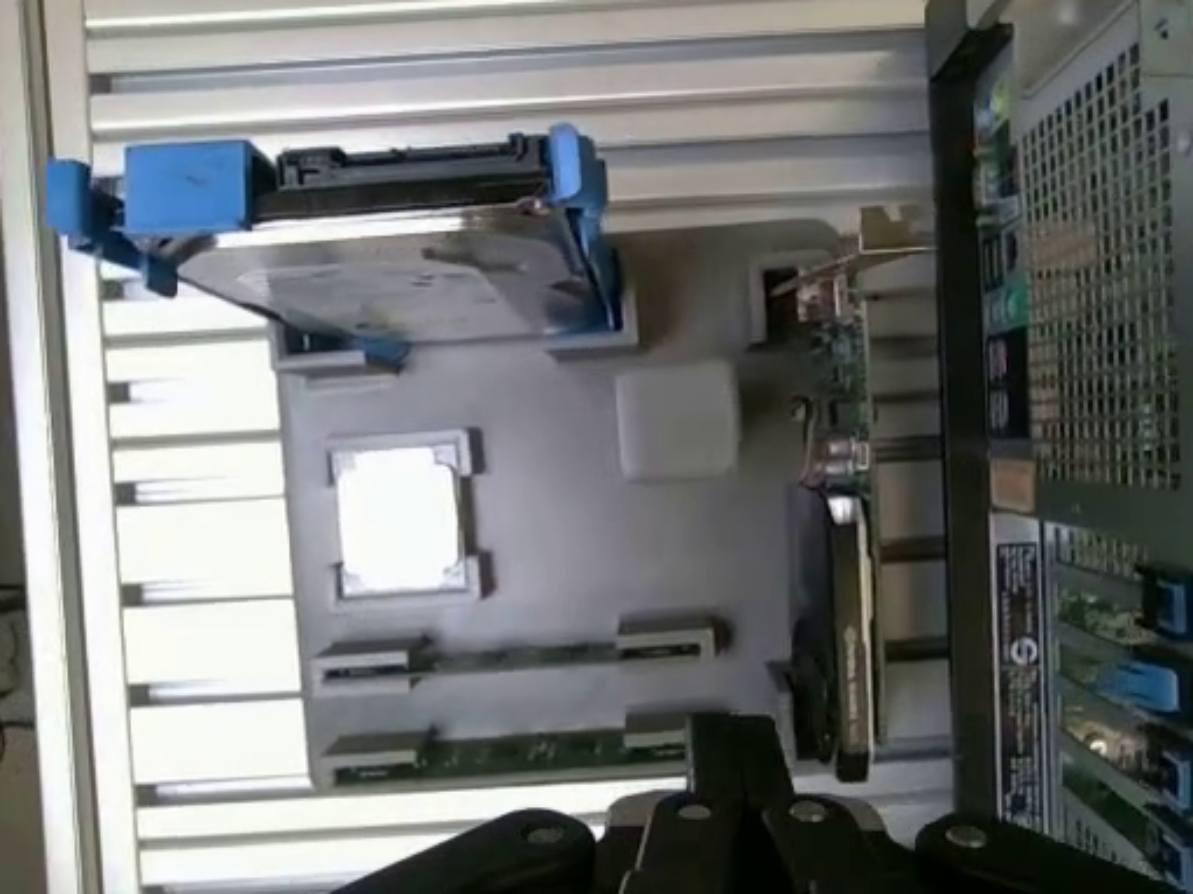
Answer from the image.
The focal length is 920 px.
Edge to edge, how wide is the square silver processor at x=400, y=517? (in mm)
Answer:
Roughly 48 mm
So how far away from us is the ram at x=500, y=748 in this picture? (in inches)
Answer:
Roughly 13.6 in
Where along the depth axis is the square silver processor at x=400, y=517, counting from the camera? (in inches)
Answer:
Roughly 13.3 in
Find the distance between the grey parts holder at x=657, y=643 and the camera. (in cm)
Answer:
Roughly 33.2 cm
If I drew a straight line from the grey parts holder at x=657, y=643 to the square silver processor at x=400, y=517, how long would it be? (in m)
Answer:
Roughly 0.105 m
